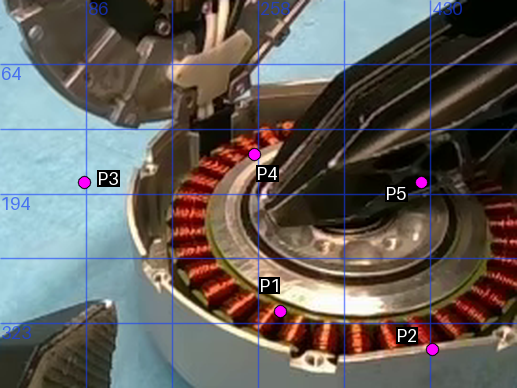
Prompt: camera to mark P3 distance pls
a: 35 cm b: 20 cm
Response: b

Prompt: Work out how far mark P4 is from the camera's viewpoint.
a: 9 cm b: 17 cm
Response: b

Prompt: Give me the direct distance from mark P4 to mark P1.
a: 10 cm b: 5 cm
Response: b

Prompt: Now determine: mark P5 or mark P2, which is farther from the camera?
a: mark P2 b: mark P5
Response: b

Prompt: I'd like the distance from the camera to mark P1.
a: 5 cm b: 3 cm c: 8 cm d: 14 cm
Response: d

